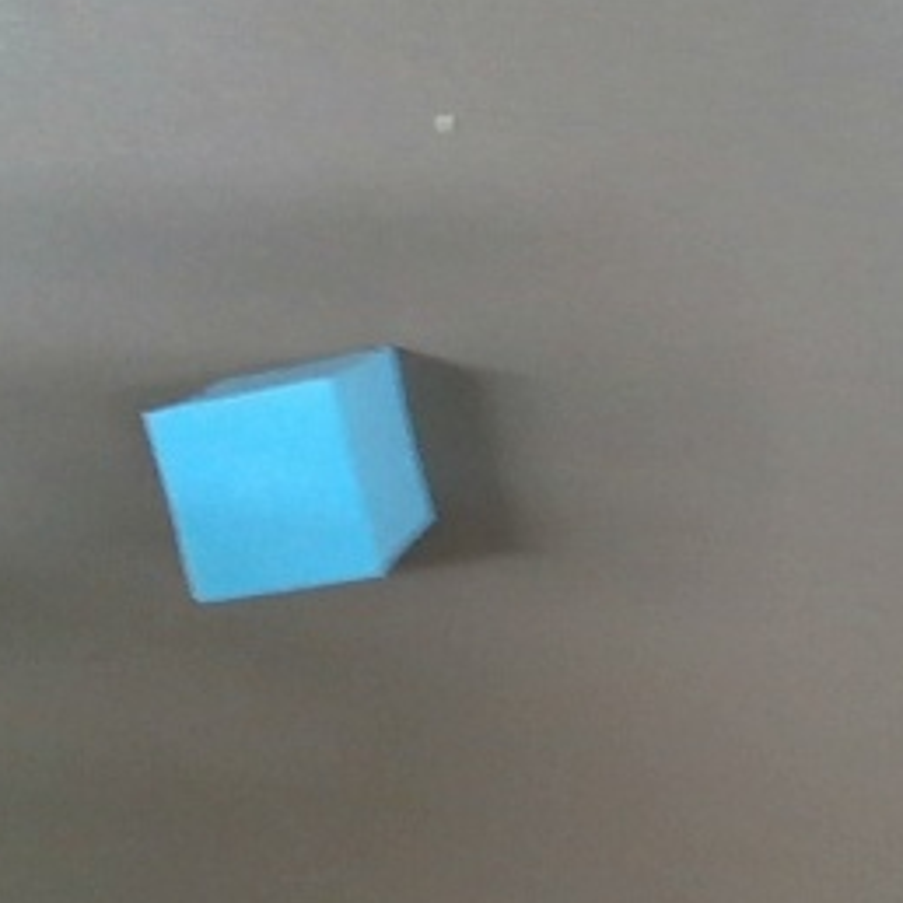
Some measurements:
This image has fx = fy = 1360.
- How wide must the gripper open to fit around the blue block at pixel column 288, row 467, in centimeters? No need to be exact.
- roughly 8 centimeters
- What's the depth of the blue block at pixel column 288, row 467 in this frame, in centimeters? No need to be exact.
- roughly 39 centimeters
